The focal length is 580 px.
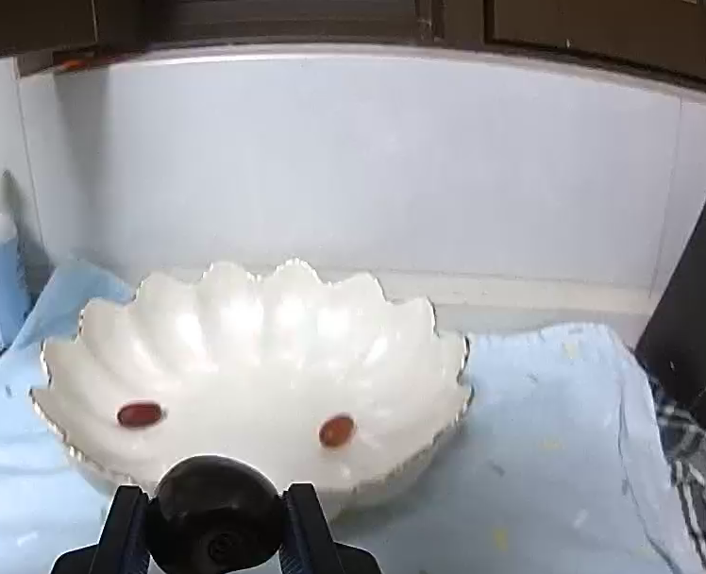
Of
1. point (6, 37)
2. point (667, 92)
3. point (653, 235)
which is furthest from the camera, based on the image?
point (653, 235)

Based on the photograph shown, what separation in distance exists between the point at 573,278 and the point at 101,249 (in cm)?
44.2

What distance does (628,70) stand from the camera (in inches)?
19.80

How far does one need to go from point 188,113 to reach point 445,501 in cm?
35.4

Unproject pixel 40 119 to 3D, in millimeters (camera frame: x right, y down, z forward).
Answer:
(-267, -156, 447)

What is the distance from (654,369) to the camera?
0.475 metres

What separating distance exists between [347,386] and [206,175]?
212 millimetres

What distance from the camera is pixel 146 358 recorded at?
43.5 cm

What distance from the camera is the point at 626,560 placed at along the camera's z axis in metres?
0.298

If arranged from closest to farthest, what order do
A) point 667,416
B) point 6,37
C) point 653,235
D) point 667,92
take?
point 6,37
point 667,416
point 667,92
point 653,235

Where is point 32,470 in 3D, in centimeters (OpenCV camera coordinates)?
(-20.7, 12.0, 32.6)

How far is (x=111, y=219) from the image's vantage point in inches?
19.30

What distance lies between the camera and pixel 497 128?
46.8 cm

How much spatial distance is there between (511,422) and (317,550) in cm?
34.6

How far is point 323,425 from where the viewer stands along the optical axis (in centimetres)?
39.6

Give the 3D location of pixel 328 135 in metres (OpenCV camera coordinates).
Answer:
(-0.016, -0.124, 0.468)

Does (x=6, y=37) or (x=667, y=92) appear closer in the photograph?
(x=6, y=37)

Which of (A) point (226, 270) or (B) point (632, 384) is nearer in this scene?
(B) point (632, 384)

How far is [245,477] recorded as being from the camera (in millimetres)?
112

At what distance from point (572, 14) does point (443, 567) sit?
0.480m

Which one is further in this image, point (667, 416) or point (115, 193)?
point (115, 193)

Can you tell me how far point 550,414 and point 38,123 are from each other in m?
0.492

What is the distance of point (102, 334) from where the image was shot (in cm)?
40.9
